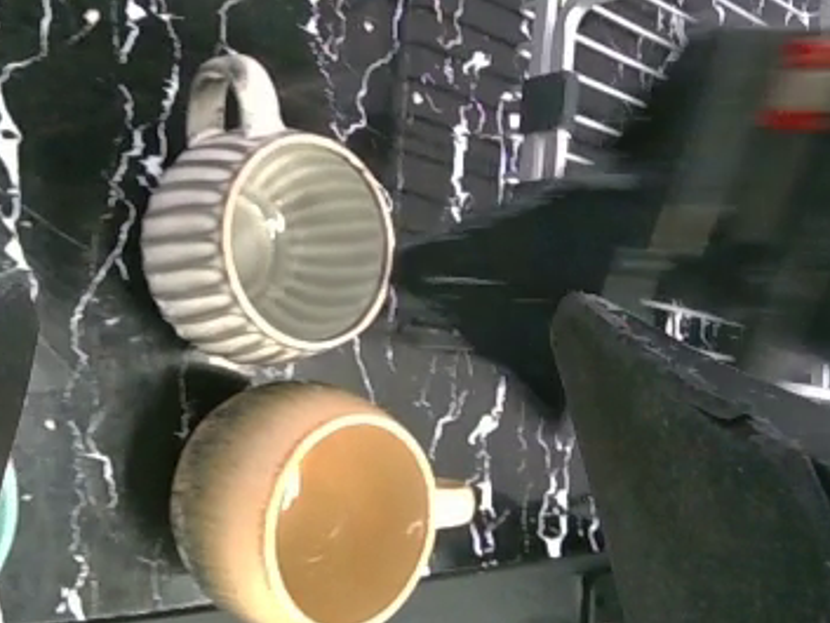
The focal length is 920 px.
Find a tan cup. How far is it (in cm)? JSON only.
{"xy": [311, 506], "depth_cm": 40.6}
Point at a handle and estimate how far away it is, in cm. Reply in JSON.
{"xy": [226, 76], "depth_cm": 37.2}
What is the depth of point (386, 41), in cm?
49.8
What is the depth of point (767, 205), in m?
0.200
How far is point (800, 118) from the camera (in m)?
0.193
